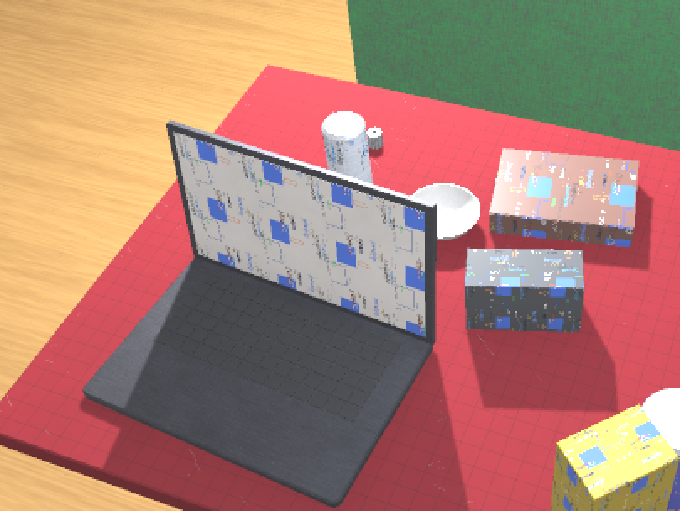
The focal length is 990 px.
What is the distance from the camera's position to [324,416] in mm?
1069

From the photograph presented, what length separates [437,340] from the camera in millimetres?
1132

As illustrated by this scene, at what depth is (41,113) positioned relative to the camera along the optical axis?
2.490m

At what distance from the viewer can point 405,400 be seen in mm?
1083

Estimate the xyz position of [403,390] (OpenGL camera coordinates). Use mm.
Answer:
(69, -146, -1079)

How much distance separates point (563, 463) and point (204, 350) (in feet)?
1.496

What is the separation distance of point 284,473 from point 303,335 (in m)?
0.175

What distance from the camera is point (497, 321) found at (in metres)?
1.119

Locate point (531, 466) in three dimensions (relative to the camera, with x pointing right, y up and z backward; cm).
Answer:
(19.6, -21.6, -101.1)

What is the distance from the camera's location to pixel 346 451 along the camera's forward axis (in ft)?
3.402

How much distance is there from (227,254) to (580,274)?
419mm

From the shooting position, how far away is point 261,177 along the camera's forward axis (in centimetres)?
108.6

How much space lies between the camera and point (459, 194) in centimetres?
125.8

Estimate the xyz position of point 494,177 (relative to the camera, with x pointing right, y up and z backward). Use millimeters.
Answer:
(204, 103, -1300)

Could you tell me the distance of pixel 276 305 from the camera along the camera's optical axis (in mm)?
1179

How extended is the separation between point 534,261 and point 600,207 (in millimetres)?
160
